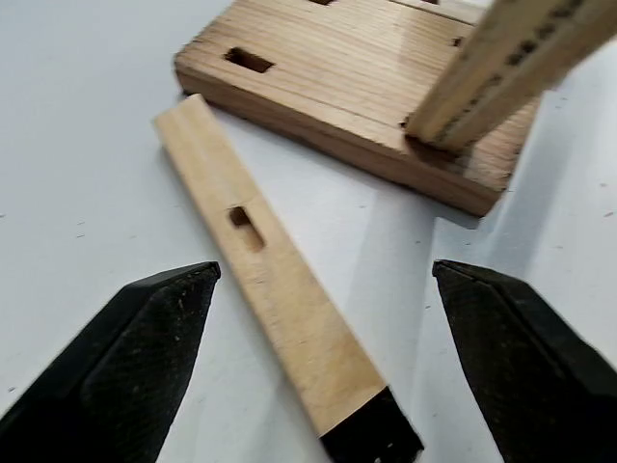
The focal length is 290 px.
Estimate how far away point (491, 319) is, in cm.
6.6
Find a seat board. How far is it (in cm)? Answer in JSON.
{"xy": [337, 78], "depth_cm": 18.6}
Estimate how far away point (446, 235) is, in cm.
17.2
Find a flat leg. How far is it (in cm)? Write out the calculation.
Position in the image: (280, 298)
Edges: (251, 308), (311, 273)
Span in the image = sqrt((311 - 251)^2 + (308 - 273)^2) = 69 px
Actual span: about 3.2 cm
Depth = focal length * actual span / span in the image = 290 * 3.2 / 69 = 13.4 cm
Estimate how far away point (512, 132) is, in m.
0.171
